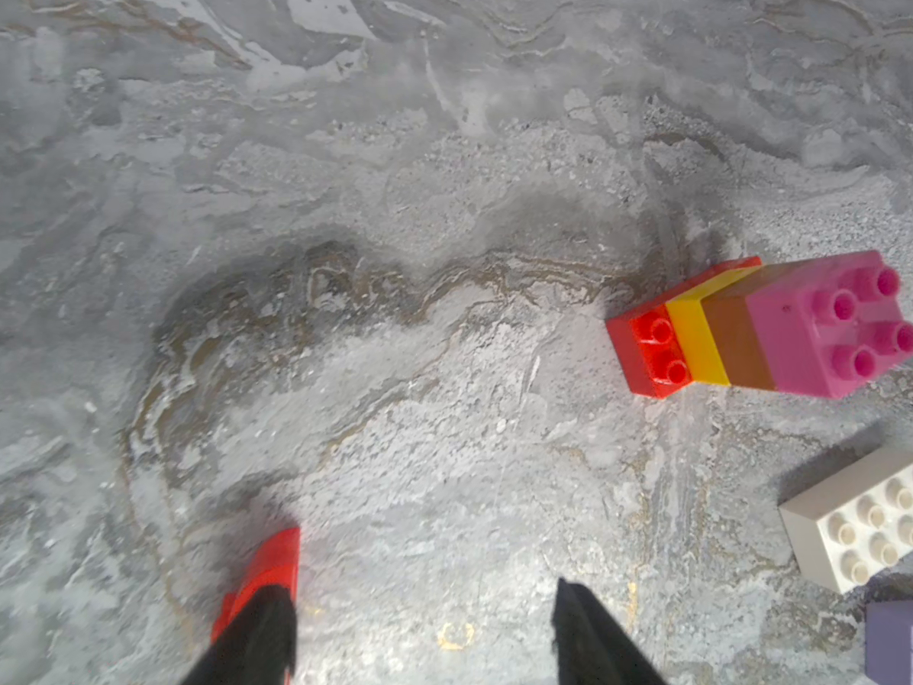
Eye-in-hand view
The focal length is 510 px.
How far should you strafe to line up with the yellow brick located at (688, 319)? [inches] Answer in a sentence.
To be in line with the yellow brick located at (688, 319), the fingertips should slide 3.8 in to the right.
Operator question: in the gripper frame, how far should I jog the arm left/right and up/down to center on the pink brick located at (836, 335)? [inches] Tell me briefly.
It's 4.6 in to the right and 0.8 in up.
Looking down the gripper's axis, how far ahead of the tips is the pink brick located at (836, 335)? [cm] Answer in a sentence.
Measured along the approach axis, the fingertips are short of the pink brick located at (836, 335) by 6.5 cm.
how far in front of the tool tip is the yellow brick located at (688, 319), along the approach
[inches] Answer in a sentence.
Depth-wise, along the approach, the yellow brick located at (688, 319) lies in front of the fingers by 4.1 in.
